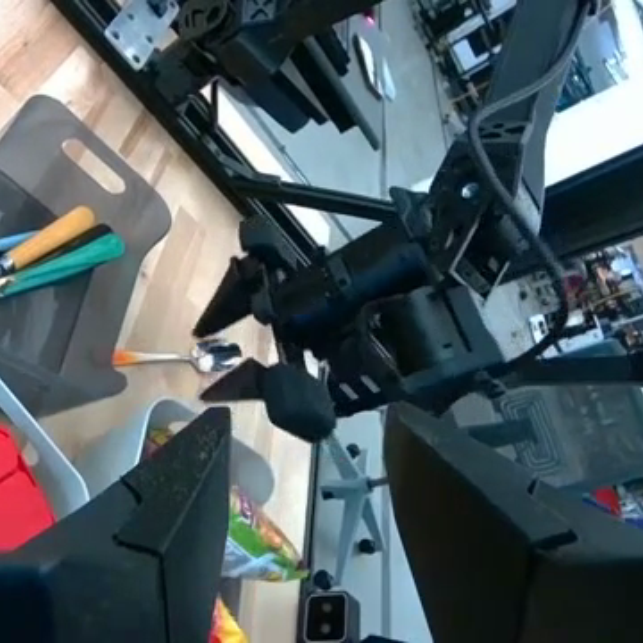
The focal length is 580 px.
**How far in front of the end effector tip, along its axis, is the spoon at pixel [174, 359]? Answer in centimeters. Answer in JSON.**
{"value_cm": 39.5}

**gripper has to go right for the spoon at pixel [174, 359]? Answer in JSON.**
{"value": false}

